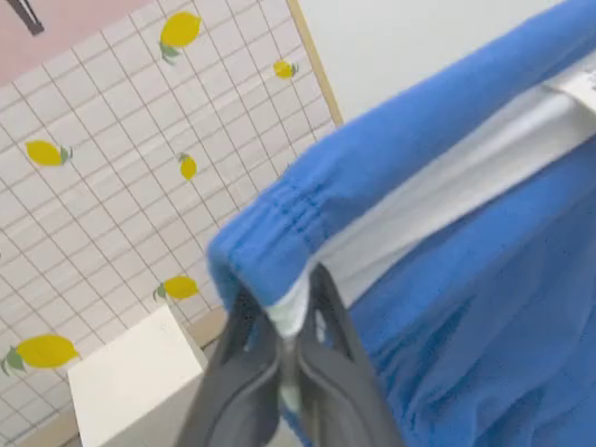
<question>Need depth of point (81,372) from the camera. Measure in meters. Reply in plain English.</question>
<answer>Point (81,372) lies at roughly 0.972 meters from the camera.</answer>
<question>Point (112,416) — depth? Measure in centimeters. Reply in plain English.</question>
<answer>Point (112,416) sits 85.3 centimeters from the camera.</answer>
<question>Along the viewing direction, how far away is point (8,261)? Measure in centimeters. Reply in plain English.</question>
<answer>The estimated depth of point (8,261) from the camera is 85.6 centimeters.</answer>
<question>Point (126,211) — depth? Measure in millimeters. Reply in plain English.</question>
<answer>Along the camera's viewing axis, point (126,211) is 923 millimeters out.</answer>
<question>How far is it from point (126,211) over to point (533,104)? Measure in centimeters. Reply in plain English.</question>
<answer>Between point (126,211) and point (533,104), the distance is 85.6 centimeters.</answer>
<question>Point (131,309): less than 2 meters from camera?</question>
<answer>yes</answer>
